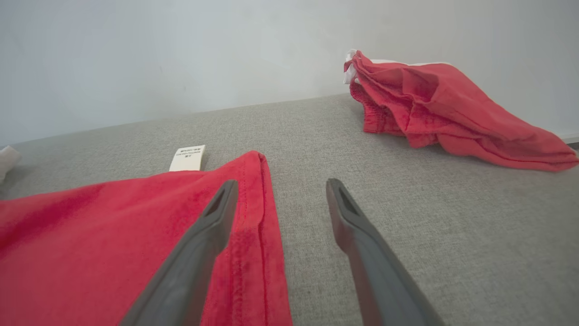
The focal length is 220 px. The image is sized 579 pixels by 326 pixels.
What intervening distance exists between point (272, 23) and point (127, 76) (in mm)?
301

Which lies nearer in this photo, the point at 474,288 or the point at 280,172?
the point at 474,288

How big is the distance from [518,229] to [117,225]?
26.4 cm

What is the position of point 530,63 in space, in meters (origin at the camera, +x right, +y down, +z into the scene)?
(0.562, -0.273, 0.487)

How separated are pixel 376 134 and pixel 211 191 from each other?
0.539 ft

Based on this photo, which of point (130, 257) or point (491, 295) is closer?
point (491, 295)

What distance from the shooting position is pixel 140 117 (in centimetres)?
48.3

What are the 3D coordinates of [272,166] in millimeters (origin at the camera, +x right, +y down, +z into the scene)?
(-15, -12, 194)

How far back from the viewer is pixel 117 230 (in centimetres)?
14.7

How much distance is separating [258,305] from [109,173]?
0.628ft

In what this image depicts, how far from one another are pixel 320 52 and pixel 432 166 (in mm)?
362

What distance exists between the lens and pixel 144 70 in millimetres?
428

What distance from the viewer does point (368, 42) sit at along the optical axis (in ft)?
1.45

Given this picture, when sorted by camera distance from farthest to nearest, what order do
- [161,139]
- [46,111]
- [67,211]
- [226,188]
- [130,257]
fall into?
[46,111] → [161,139] → [67,211] → [130,257] → [226,188]

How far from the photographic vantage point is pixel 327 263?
12.6cm

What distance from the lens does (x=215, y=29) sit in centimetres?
40.2

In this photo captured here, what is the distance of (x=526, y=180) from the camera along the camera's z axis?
0.549 ft

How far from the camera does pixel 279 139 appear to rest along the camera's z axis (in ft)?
0.76

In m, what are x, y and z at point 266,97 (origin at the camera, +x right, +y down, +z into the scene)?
(-0.051, -0.180, 0.486)

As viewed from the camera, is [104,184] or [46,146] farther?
[46,146]

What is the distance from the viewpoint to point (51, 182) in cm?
19.8

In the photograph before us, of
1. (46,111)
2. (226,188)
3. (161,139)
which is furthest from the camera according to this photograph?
(46,111)
